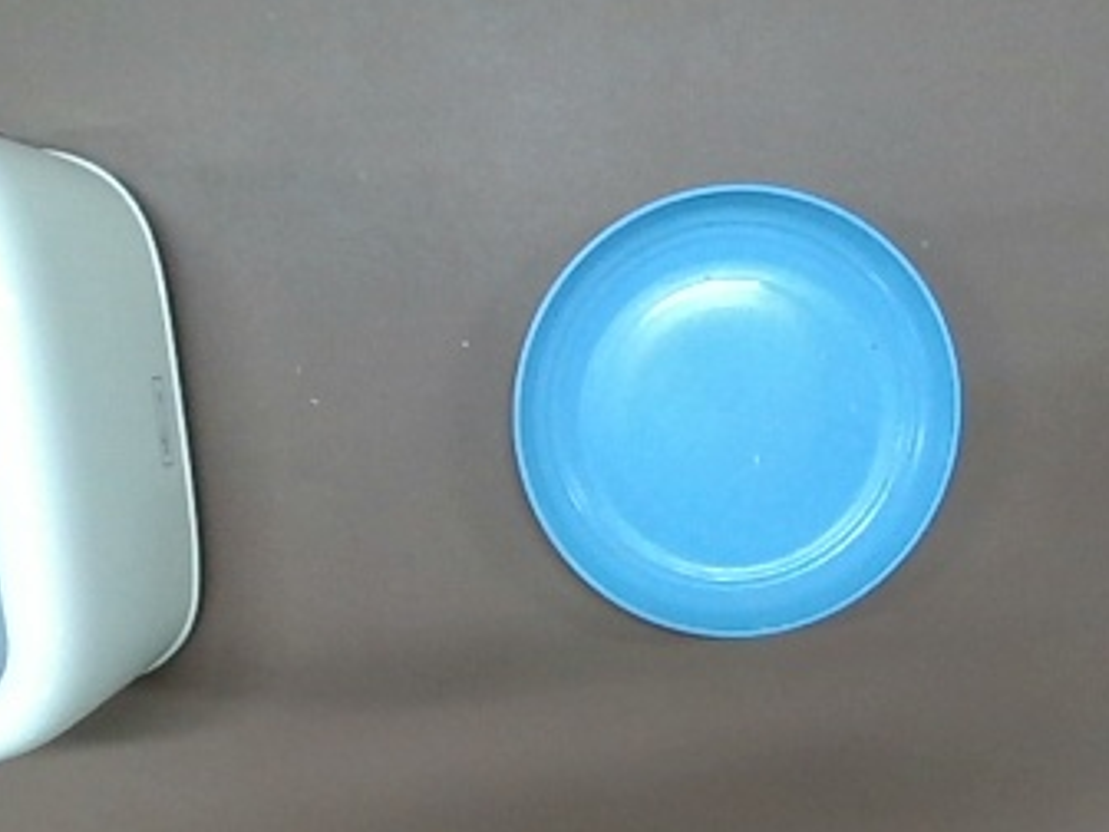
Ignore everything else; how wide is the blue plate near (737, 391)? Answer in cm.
Probably around 19.8 centimetres.
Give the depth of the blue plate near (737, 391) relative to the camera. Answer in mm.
About 581 millimetres from the camera.
